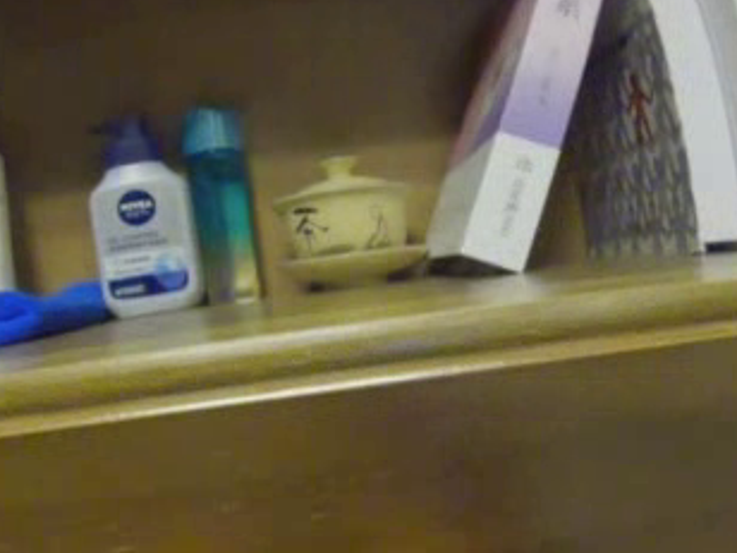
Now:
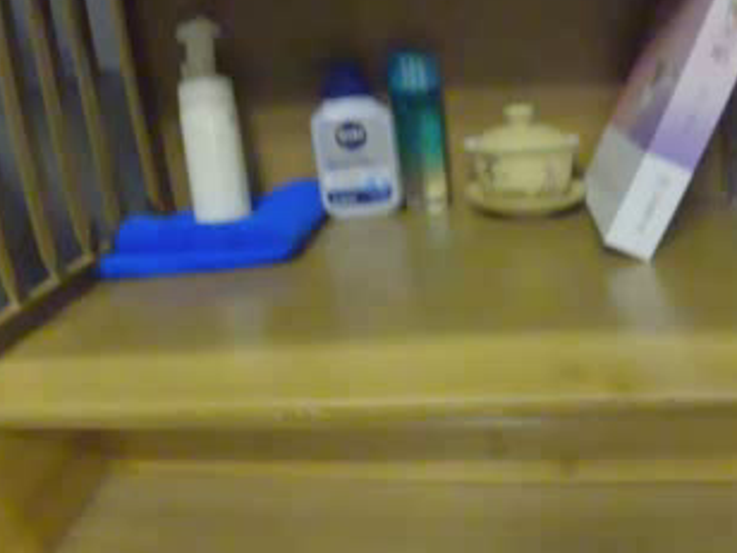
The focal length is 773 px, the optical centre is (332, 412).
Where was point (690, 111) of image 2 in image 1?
[541, 76]
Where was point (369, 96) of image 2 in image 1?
[160, 162]
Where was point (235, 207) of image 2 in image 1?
out of view
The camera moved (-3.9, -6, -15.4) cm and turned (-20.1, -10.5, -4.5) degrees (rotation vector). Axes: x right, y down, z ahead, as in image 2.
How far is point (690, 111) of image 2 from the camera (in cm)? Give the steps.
In image 1: (541, 76)
Lens distortion: too large to triangulate
Depth: about 35.8 cm
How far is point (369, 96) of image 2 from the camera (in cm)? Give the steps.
In image 1: (160, 162)
Lens distortion: too large to triangulate
Depth: about 52.1 cm
